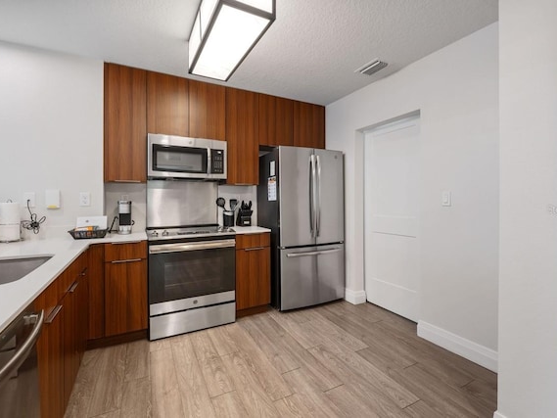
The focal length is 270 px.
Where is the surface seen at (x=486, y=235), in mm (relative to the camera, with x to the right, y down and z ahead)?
(1570, 200, 2045)

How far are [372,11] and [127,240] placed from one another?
8.38ft

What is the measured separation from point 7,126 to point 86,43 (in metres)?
0.95

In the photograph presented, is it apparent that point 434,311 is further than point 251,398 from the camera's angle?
Yes

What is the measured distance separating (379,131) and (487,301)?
1987 millimetres

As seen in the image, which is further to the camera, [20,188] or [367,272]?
[367,272]

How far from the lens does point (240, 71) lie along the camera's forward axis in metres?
2.74

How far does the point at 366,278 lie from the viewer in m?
3.36

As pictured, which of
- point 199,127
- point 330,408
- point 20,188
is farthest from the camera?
point 199,127

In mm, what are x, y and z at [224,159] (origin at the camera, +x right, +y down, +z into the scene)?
(-582, -544, 3003)

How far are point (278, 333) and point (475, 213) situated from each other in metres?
1.95

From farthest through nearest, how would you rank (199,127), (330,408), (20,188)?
1. (199,127)
2. (20,188)
3. (330,408)

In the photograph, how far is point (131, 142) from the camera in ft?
8.79

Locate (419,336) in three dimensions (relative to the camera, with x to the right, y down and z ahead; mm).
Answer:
(1287, 1159, 2475)

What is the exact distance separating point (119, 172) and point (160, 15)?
1409mm

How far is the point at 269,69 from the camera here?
8.81ft

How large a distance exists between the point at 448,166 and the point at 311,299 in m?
1.94

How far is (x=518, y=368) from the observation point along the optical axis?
1.35 metres

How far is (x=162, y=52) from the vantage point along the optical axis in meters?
2.40

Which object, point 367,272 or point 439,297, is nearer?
point 439,297

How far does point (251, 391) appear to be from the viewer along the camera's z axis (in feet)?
5.86

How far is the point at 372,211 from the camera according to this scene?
3266 millimetres

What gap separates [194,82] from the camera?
2.94 m
